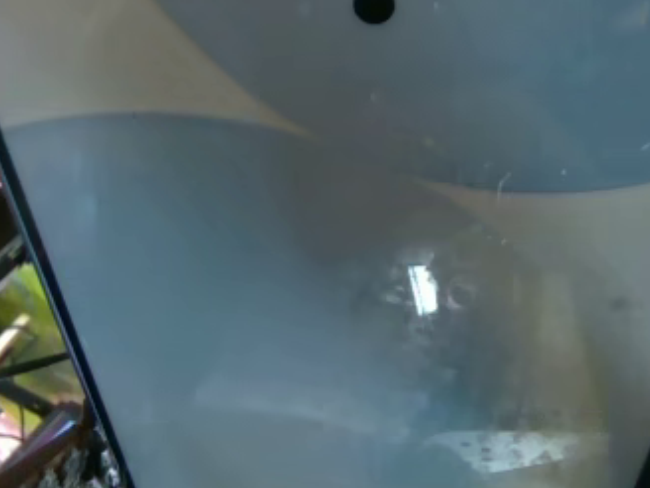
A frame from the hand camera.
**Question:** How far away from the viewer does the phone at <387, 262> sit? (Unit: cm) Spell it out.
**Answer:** Seven centimetres

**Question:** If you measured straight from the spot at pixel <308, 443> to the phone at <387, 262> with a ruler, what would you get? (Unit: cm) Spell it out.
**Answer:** Three centimetres

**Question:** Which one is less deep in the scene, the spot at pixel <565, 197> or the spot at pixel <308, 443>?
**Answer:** The spot at pixel <565, 197>

